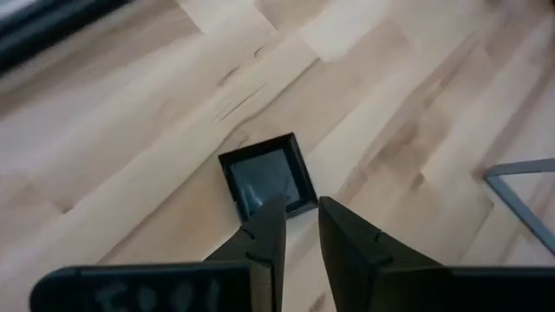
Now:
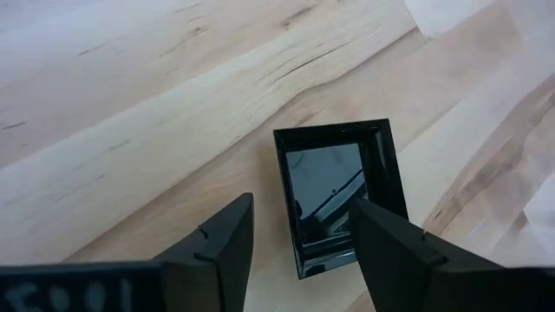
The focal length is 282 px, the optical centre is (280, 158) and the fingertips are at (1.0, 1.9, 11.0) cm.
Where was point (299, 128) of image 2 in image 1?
[234, 151]
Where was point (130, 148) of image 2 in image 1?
[135, 183]
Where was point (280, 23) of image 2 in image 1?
[217, 84]
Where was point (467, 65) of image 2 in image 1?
[363, 74]
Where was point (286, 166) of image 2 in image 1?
[232, 176]
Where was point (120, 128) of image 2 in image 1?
[129, 172]
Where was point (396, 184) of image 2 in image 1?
[306, 173]
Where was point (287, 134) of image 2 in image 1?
[227, 156]
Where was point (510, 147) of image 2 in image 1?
[405, 128]
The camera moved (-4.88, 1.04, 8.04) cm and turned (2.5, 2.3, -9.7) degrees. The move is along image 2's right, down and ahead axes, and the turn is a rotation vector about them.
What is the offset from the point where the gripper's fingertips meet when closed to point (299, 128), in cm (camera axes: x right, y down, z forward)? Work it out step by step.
Same point in image 1: (234, 151)
Lens distortion: small
With the camera's turn undone = (234, 151) rotated by (-2.5, -2.3, 9.7) degrees = (223, 155)
Shift in x = 223 − 299 = -76 px
Pixels from centre = 223 − 280 = -57 px
Depth = (focal length × move right − pixels from centre × move ahead) / shift = (282 × (-4.88) − (-57) × 8.04) / (-76) = (-1376.16 − (-458.28)) / (-76) = -917.88 / (-76) = 12.1 cm
Right of the camera = (x − centre x) × depth / focal length = (299 − 280) × 12.1 / 282 = 0.8 cm
Down from the camera = (y − centre y) × depth / focal length = (128 − 158) × 12.1 / 282 = -1.3 cm
Offset = (right, down, depth) − fingertips = (0.8, -1.3, 12.1) − (1.0, 1.9, 11.0) = (-0.2, -3.2, 1.1) cm
Would the fingertips close on that exact spot? no
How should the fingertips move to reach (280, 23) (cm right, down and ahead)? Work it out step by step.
Same point in image 1: (217, 84)
Lens distortion: small
With the camera's turn undone = (217, 84) rotated by (-2.5, -2.3, 9.7) degrees = (218, 86)
Shift in y = 86 − 23 = 63 px
Pixels from centre = 86 − 158 = -72 px
Depth = (focal length × move down − pixels from centre × move ahead) / shift = (282 × 1.04 − (-72) × 8.04) / 63 = (293.28 − (-578.88)) / 63 = 872.16 / 63 = 13.8 cm
Right of the camera = (x − centre x) × depth / focal length = (280 − 280) × 13.8 / 282 = 0.0 cm
Down from the camera = (y − centre y) × depth / focal length = (23 − 158) × 13.8 / 282 = -6.6 cm
Offset = (right, down, depth) − fingertips = (0.0, -6.6, 13.8) − (1.0, 1.9, 11.0) = (-1.0, -8.5, 2.8) cm
Would the fingertips close on that exact spot? no
